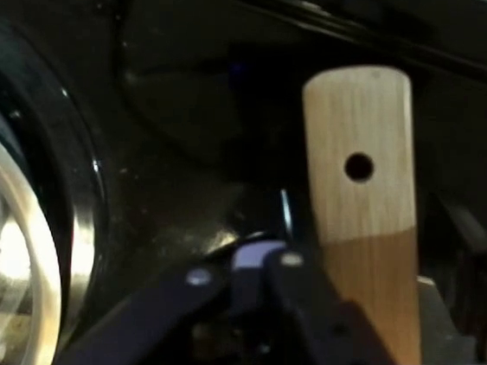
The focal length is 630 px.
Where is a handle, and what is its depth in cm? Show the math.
Location: (354, 98)
Edges: (314, 219), (416, 215)
Span in the image = √((416 - 314)² + (219 - 215)²) = 102 px
Actual span ≈ 2.4 cm
Distance = focal length × actual span / span in the image = 630 × 2.4 / 102 = 14.8 cm
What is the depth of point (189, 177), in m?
0.25
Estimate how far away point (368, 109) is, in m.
0.15
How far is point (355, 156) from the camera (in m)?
0.15
